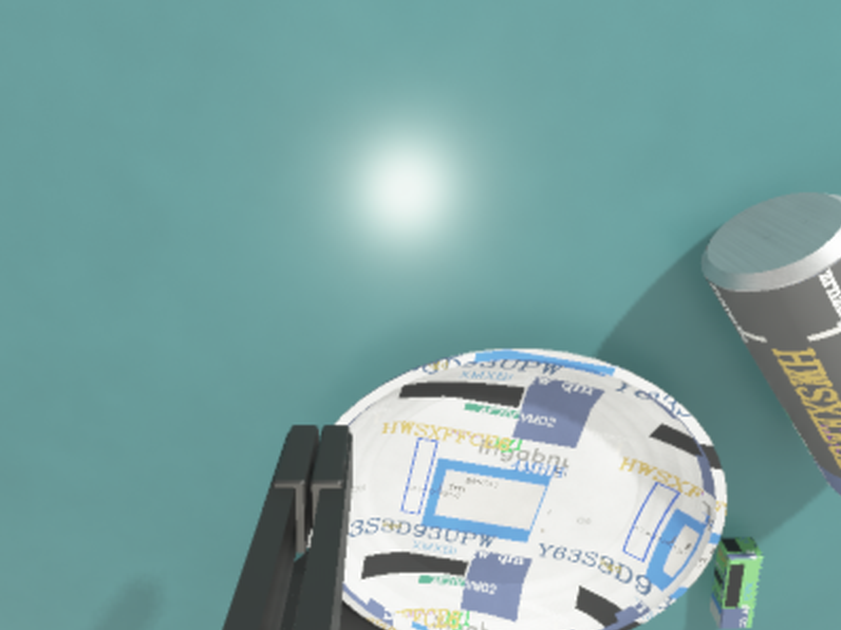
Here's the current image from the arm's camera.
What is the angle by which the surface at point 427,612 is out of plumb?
55 degrees
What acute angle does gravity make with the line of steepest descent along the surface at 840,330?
86 degrees
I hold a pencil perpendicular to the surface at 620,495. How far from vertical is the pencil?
0 degrees
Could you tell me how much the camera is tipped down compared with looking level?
61 degrees
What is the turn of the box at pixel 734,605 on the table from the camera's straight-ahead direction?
7 degrees
